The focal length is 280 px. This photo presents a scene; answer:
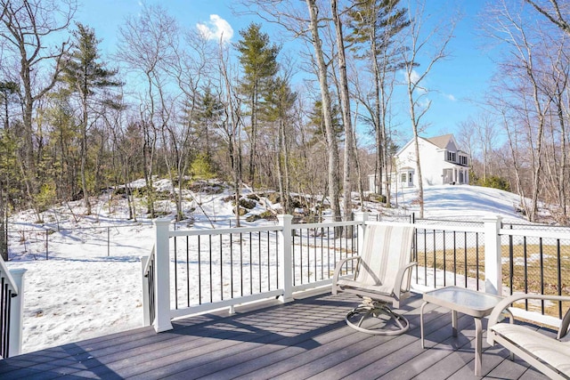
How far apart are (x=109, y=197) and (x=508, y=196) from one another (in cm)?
2753

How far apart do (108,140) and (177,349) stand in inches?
704

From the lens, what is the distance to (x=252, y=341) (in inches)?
94.9

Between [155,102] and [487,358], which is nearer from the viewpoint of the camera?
[487,358]

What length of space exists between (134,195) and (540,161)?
19955 mm

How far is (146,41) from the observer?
1190 cm

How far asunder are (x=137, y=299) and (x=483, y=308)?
5.39 metres

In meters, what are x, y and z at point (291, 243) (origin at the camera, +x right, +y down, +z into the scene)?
(0.09, 0.69, 3.58)

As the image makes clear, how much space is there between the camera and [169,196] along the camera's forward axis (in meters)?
14.8

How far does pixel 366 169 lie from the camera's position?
979 inches

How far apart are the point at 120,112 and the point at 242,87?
22.0 feet

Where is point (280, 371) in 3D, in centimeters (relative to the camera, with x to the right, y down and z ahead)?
(-3, 128, 196)

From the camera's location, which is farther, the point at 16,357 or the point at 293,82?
the point at 293,82

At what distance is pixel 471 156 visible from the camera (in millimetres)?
32438

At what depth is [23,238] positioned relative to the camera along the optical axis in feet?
32.6

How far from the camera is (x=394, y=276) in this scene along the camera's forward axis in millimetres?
2746

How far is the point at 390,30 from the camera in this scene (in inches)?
580

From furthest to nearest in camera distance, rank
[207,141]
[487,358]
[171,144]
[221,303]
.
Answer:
[207,141] → [171,144] → [221,303] → [487,358]

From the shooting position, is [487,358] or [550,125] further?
[550,125]

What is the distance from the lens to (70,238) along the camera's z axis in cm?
1060

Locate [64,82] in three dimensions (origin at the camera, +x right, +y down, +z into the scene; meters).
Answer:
(-10.80, -5.28, 13.62)

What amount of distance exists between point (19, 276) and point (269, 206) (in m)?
11.5

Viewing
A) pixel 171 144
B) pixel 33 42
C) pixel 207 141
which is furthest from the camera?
pixel 207 141
